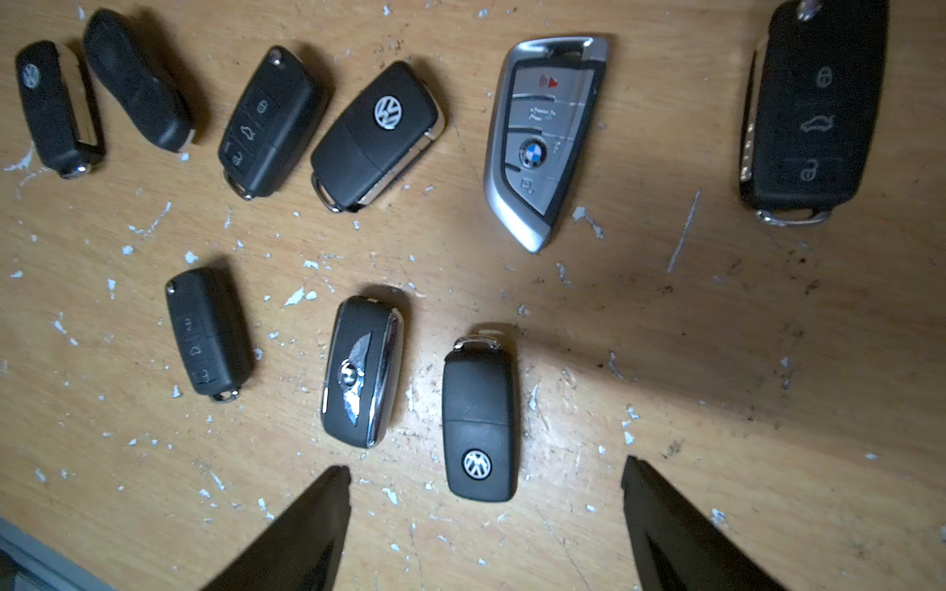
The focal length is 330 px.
**Question:** Looking at the wrist feed, should the fingers be moved up or down to point at the large black fob seen at (813, 107)?
**Answer:** Up

**Question:** The large black fob seen at (813, 107) sits on which side of the fingers, left or right?
**Answer:** Right

**Question:** left/right distance from the fingertips to the black VW fob seen at (478, 424)
**Answer:** Left: 1 mm

**Question:** to get to the silver BMW fob seen at (542, 138), which way does the gripper go and how far on each axis
**Answer:** Right: 24 mm, up: 80 mm, forward: 78 mm

**Question:** Range to the large black fob seen at (813, 107)?
**Answer:** 109 mm

